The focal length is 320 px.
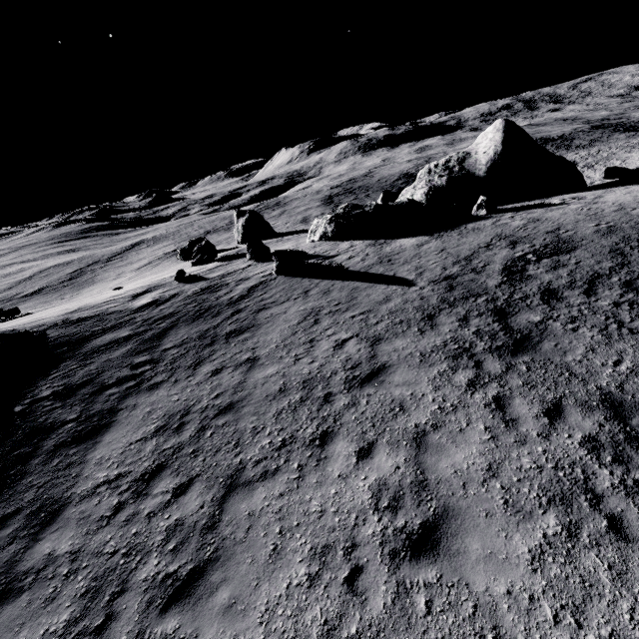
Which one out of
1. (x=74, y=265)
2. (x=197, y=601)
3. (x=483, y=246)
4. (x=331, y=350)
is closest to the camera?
(x=197, y=601)

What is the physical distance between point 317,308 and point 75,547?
31.7 ft

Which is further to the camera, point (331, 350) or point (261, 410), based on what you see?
point (331, 350)

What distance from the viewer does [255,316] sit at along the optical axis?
13.6 meters

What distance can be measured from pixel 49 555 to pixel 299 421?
220 inches

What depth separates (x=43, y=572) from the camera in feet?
20.1

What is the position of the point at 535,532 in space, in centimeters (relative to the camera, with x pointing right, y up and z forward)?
(343, -338, 506)

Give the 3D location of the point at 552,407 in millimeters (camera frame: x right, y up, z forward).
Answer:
(5065, -1920, 6941)

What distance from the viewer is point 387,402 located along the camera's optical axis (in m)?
8.02

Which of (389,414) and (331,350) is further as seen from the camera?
(331,350)

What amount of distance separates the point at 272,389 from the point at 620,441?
778 centimetres

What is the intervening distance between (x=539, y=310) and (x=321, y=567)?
946 cm

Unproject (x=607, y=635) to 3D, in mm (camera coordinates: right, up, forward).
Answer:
(3582, -3929, 3973)

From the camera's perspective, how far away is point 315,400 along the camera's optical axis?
8578 mm

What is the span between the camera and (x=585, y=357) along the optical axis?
26.1ft

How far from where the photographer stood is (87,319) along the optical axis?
1656 centimetres

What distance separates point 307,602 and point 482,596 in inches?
101

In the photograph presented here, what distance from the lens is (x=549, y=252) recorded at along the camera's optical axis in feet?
44.0

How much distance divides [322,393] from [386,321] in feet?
12.7

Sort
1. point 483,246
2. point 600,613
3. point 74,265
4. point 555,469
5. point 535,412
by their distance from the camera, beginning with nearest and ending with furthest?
point 600,613
point 555,469
point 535,412
point 483,246
point 74,265

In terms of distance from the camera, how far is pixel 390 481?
627 cm

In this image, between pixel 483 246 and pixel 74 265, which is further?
pixel 74 265

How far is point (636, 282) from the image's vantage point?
10.3m
